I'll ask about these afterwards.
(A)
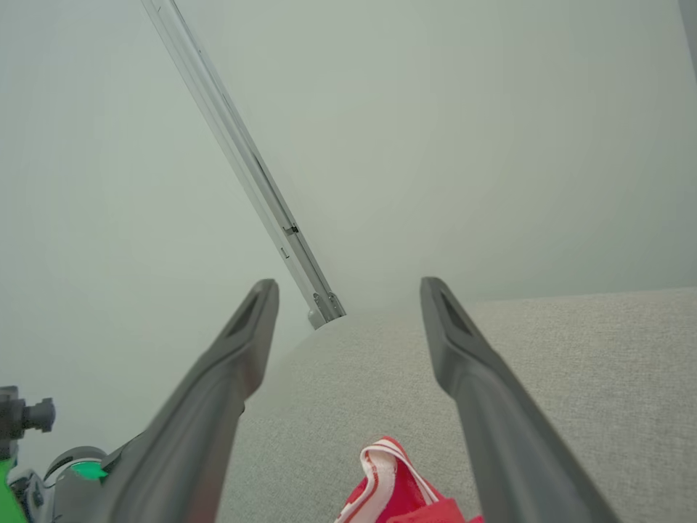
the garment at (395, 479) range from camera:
22.9 cm
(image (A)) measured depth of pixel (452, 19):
63.8 cm
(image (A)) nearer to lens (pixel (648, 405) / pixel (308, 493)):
pixel (648, 405)
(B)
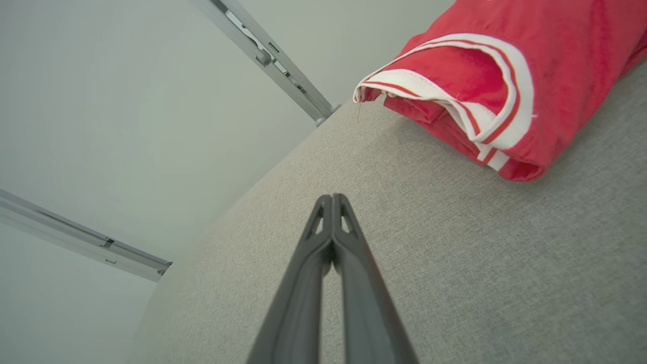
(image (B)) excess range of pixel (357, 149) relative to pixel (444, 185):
11.6 cm
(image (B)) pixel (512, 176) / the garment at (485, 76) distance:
7.3 cm
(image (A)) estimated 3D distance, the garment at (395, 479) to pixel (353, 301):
96.2 cm
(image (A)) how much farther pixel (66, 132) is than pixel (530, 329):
27.6 cm
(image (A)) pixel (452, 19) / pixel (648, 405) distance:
66.2 cm
